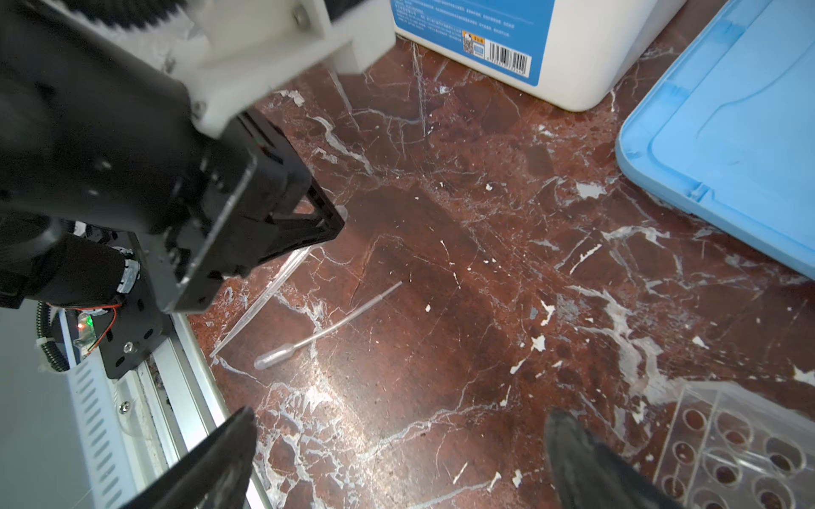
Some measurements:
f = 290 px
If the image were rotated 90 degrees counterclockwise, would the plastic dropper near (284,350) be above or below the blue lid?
below
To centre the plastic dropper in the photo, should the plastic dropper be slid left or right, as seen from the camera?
right
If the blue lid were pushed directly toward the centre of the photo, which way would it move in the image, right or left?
left
